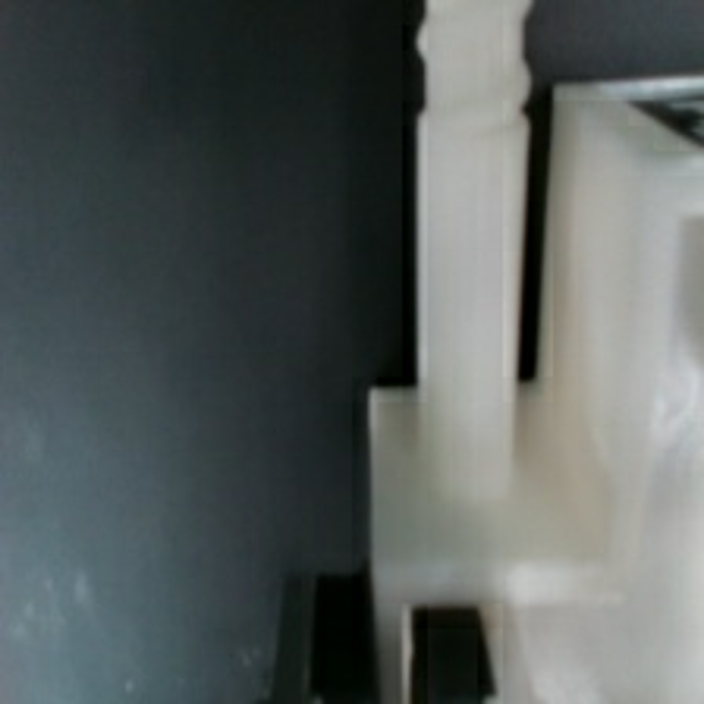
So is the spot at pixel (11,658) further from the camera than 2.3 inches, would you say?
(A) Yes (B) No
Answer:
(A) Yes
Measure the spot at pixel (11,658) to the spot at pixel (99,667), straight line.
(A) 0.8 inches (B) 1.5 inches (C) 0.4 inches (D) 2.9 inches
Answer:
(A) 0.8 inches
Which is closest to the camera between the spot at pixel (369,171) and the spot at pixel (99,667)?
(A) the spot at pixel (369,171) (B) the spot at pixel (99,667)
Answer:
(A) the spot at pixel (369,171)
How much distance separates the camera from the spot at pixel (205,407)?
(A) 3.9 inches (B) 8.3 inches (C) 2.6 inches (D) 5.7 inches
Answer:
(A) 3.9 inches
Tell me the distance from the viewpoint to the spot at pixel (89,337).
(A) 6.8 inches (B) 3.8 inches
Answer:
(B) 3.8 inches
